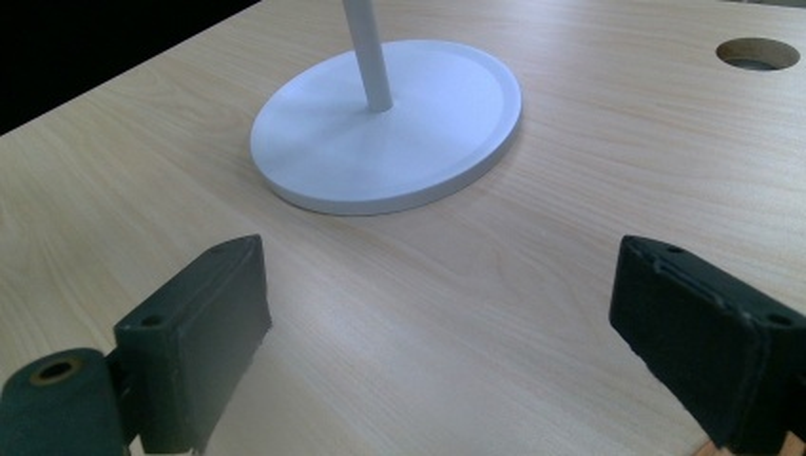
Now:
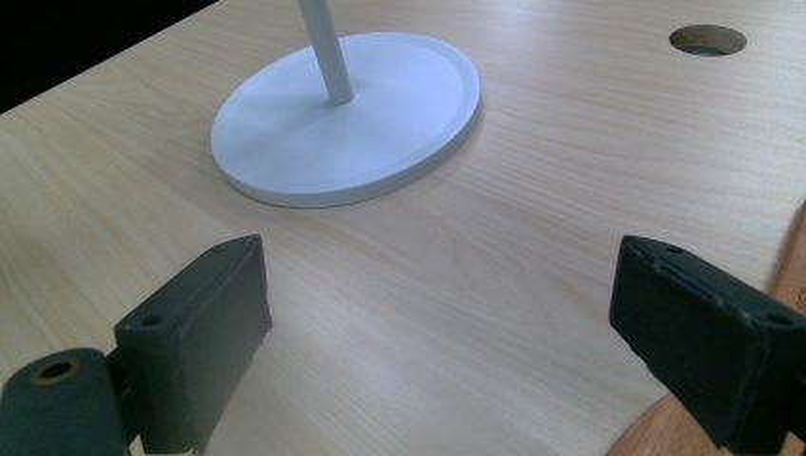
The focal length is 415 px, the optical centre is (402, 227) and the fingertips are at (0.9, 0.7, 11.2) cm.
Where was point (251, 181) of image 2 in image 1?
[292, 187]
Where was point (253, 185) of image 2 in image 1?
[294, 191]
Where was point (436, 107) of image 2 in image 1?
[477, 118]
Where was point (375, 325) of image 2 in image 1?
[419, 337]
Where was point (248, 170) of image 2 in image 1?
[288, 175]
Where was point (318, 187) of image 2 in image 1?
[359, 195]
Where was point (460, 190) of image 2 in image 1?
[504, 203]
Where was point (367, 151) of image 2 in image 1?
[408, 160]
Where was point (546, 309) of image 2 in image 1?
[595, 328]
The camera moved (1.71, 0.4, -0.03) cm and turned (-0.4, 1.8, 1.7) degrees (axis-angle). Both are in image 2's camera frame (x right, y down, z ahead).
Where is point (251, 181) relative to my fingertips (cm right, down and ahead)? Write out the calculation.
Match in image 1: (292, 187)
Lens distortion: small
Corrected for the turn = (292, 187) rotated by (0.4, -1.8, -1.7) degrees = (277, 187)
Parallax in x = 277 - 251 = 26 px
Pixels from centre = 277 - 402 = -125 px
Depth = (focal length · move right - pixels from centre · move ahead) / parallax = (415 · 1.71 - (-125) · (-0.03)) / 26 = (709.65 - 3.75) / 26 = 705.9 / 26 = 27.1 cm
Right of the camera = (x - centre x) · depth / focal length = (251 - 402) · 27.1 / 415 = -9.9 cm
Down from the camera = (y - centre y) · depth / focal length = (181 - 227) · 27.1 / 415 = -3.0 cm
Offset = (right, down, depth) - fingertips = (-9.9, -3.0, 27.1) - (0.9, 0.7, 11.2) = (-10.8, -3.7, 15.9) cm
Would closing now pinch that exact spot? no
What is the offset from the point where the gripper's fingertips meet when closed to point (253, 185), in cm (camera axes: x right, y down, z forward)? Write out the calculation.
Match in image 1: (294, 191)
Lens distortion: small
Corrected for the turn = (294, 191) rotated by (0.4, -1.8, -1.7) degrees = (279, 191)
Parallax in x = 279 - 253 = 26 px
Pixels from centre = 279 - 402 = -123 px
Depth = (focal length · move right - pixels from centre · move ahead) / parallax = (415 · 1.71 - (-123) · (-0.03)) / 26 = (709.65 - 3.69) / 26 = 705.96 / 26 = 27.2 cm
Right of the camera = (x - centre x) · depth / focal length = (253 - 402) · 27.2 / 415 = -9.8 cm
Down from the camera = (y - centre y) · depth / focal length = (185 - 227) · 27.2 / 415 = -2.8 cm
Offset = (right, down, depth) - fingertips = (-9.8, -2.8, 27.2) - (0.9, 0.7, 11.2) = (-10.7, -3.5, 16.0) cm
Would closing now pinch that exact spot? no
